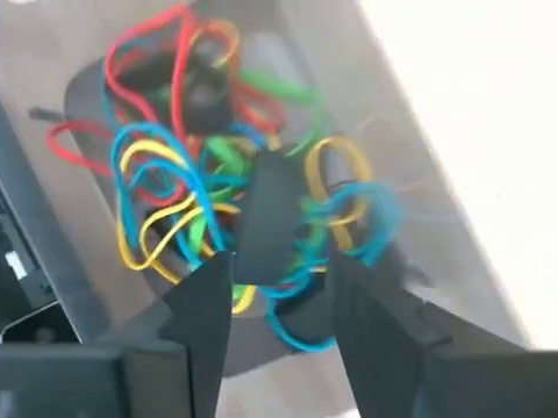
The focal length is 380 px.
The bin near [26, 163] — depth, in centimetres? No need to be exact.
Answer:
19cm
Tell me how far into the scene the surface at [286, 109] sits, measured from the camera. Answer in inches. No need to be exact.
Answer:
7in
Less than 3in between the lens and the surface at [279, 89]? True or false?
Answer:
false
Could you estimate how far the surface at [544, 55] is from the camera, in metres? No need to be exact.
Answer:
0.17m
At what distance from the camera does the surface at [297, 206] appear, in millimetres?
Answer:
153mm
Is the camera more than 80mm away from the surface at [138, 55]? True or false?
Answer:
true
